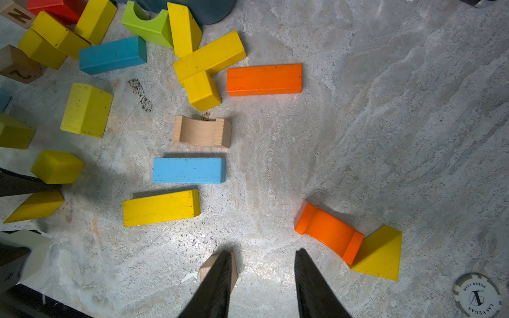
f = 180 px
1. Which direction would be a mistaken instruction for sliding from the blue block at (174, 170) over to the orange arch block at (315, 223) in this image, right or left?
[a] right
[b] left
b
2. If the image is rotated 180 degrees, which side of the blue block at (174, 170) does the orange arch block at (315, 223) end up on: right or left?
[a] right
[b] left
b
